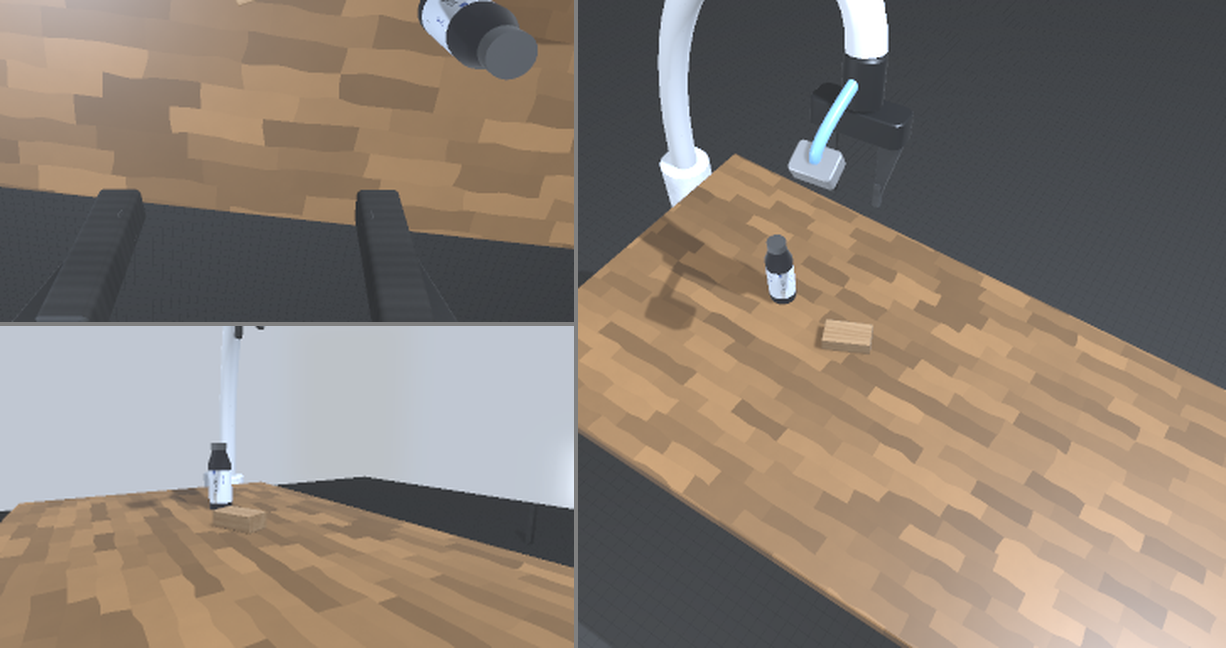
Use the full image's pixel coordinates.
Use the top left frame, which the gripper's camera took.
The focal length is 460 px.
By my estimate, the spot at x=27, y=265 is 150 cm from the camera.
The camera is separated from the bottle seen at x=477, y=32 by 28 cm.
By my estimate, the spot at x=405, y=65 is 40 cm from the camera.
